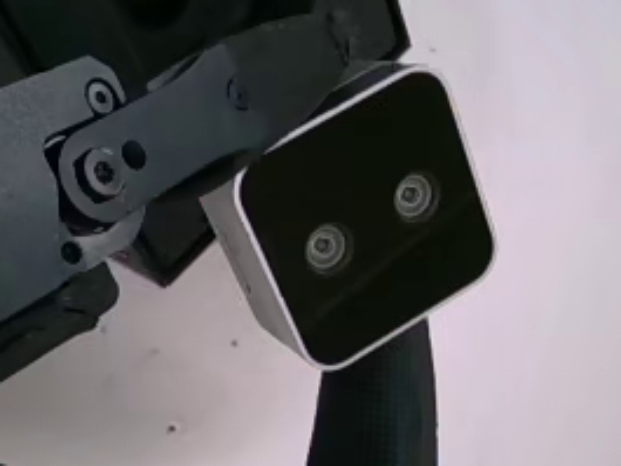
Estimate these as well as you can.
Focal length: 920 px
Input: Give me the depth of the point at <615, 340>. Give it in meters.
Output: It's about 0.467 metres away.
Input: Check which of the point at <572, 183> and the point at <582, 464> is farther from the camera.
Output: The point at <582, 464>, I'd say.
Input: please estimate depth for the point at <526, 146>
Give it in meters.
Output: Looks like 0.347 metres.
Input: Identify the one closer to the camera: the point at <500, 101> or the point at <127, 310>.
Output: Should be the point at <127, 310>.
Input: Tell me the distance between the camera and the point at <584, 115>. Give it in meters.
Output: The point at <584, 115> sits about 0.369 metres away.
